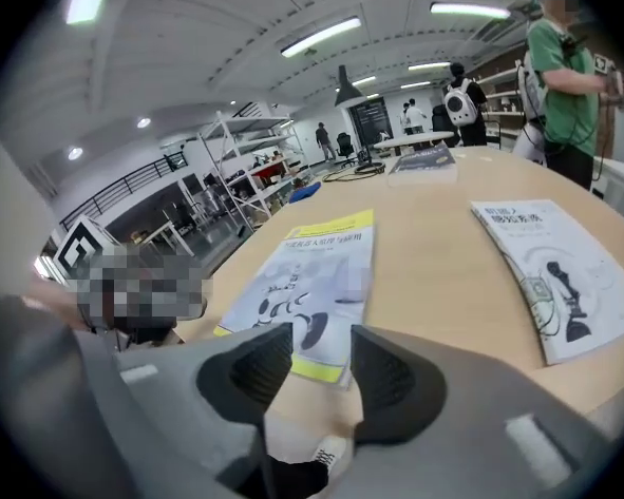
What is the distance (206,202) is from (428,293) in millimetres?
6259

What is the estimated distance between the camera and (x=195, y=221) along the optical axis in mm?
4875

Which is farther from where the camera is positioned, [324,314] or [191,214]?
[191,214]

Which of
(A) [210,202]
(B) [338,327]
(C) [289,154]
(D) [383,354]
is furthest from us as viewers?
(A) [210,202]

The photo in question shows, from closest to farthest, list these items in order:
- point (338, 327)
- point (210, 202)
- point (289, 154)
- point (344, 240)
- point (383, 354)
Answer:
point (383, 354), point (338, 327), point (344, 240), point (289, 154), point (210, 202)

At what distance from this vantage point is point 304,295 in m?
0.181

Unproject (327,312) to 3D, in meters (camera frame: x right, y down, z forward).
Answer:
(0.015, 0.062, 0.150)

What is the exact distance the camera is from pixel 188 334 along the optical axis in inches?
8.53

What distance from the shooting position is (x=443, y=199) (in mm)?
248

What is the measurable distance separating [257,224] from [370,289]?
9.230 feet

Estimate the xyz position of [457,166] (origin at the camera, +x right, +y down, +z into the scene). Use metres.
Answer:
(0.455, -0.263, 0.358)

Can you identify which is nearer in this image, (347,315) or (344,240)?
(347,315)

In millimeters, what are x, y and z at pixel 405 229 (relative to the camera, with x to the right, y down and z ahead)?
(147, -31, 228)

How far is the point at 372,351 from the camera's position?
0.079 metres

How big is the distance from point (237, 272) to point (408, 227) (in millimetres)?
345

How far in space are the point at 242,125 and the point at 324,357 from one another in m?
3.143

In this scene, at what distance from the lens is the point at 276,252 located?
0.299m

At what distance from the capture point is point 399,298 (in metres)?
0.146

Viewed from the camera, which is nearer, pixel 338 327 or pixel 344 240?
pixel 338 327

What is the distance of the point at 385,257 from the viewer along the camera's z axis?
20.0 cm

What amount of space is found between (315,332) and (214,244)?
2842mm

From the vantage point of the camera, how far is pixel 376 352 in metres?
0.076

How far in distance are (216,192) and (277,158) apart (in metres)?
2.905
